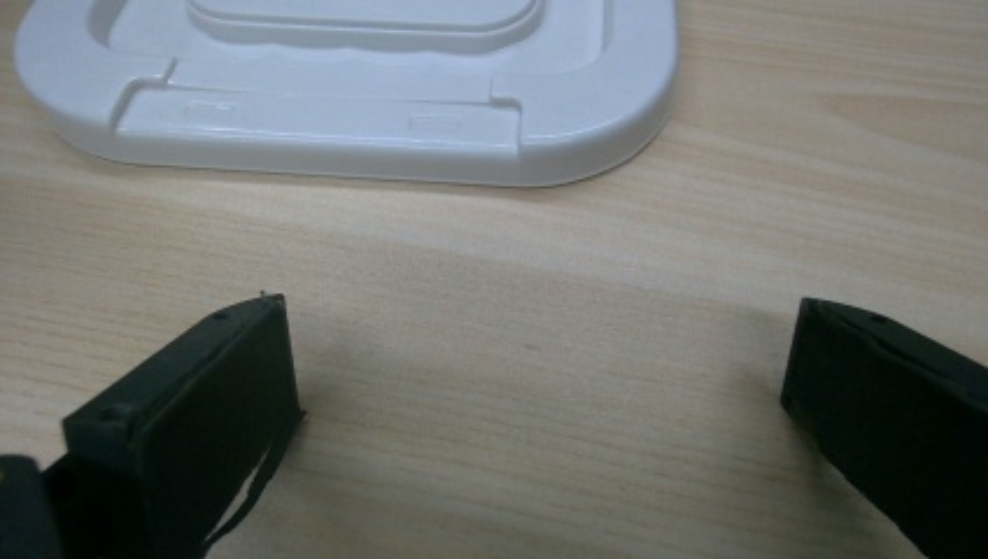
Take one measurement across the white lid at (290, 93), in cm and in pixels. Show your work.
Real span ≈ 14.9 cm
Edges: (33, 93), (667, 93)
Span in the image = 667 - 33 = 634 px
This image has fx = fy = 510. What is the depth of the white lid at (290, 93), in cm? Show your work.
Depth = focal length * real span / span in the image = 510 * 14.9 / 634 = 12.0 cm
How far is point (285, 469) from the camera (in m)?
0.09
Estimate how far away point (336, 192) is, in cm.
12.0
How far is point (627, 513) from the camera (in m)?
0.09
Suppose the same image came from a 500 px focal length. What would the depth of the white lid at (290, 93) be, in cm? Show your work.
Depth = focal length * real span / span in the image = 500 * 14.9 / 634 = 11.8 cm
